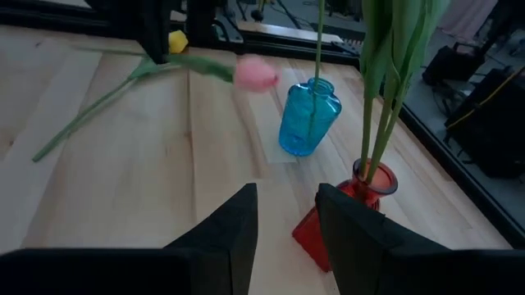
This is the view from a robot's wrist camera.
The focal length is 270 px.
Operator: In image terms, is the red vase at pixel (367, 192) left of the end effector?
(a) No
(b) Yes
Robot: a
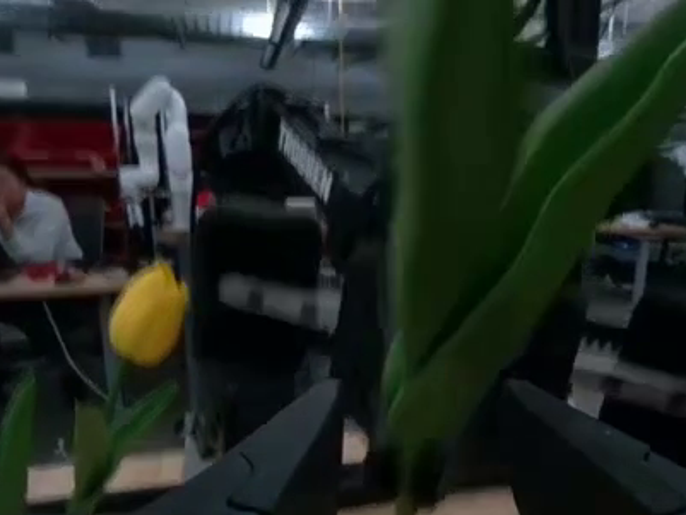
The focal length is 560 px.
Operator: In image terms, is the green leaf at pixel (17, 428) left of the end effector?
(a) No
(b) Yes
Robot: b
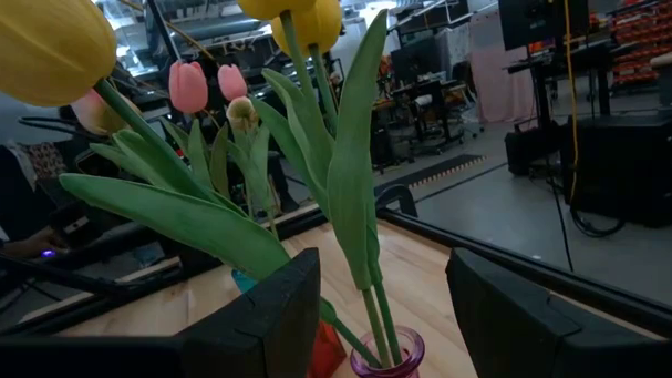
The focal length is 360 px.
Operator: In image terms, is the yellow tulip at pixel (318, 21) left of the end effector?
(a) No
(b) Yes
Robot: b
